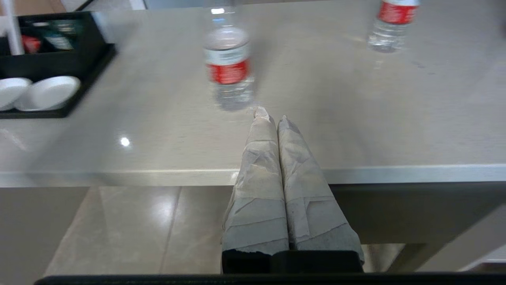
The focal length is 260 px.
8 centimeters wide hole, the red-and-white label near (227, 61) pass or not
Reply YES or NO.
YES.

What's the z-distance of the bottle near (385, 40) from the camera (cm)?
That's 51.3 centimeters.

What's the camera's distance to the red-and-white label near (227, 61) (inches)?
It's roughly 13.7 inches from the lens.

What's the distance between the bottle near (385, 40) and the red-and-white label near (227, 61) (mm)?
Somewhere around 359 millimeters.

